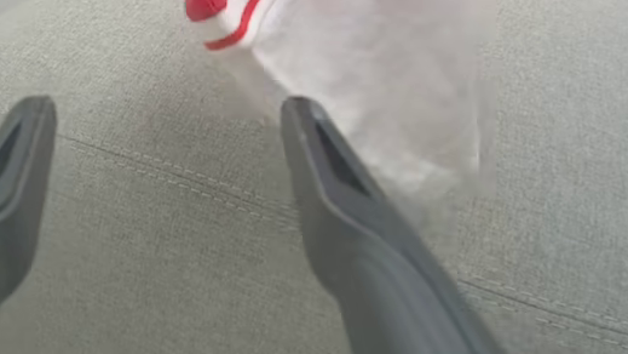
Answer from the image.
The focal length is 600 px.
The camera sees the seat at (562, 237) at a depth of 30.2 centimetres.
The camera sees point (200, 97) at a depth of 34.0 centimetres.
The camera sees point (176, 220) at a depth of 31.0 centimetres.
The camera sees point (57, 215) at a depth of 32.5 centimetres.
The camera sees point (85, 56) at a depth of 36.1 centimetres.
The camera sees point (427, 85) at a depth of 22.7 centimetres.
